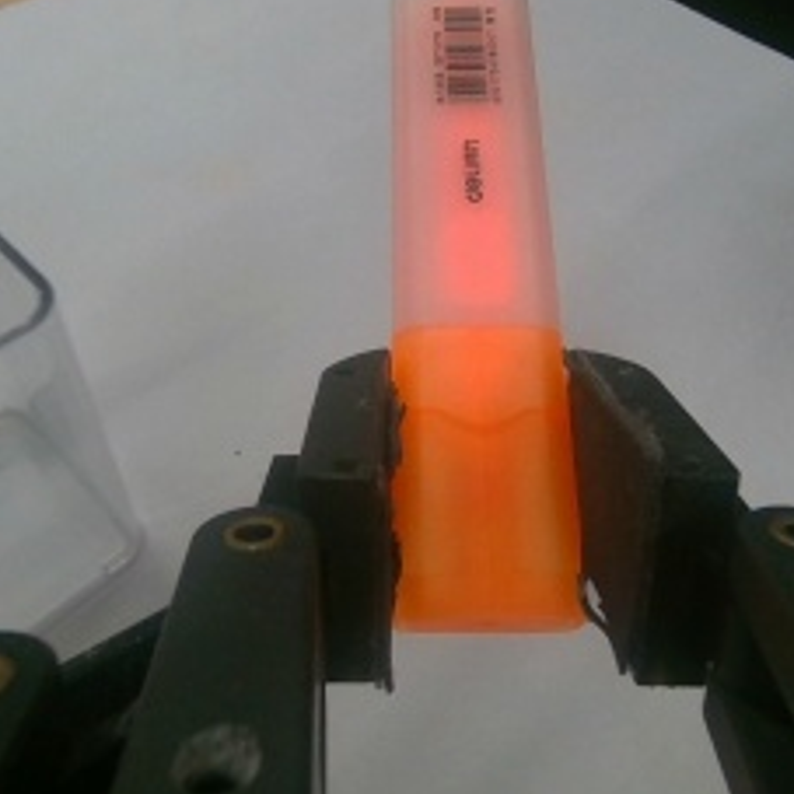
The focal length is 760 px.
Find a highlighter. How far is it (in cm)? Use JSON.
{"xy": [480, 480], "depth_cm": 8.5}
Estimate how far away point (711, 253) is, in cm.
26.5
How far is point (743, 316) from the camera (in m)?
0.248
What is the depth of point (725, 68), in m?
0.337
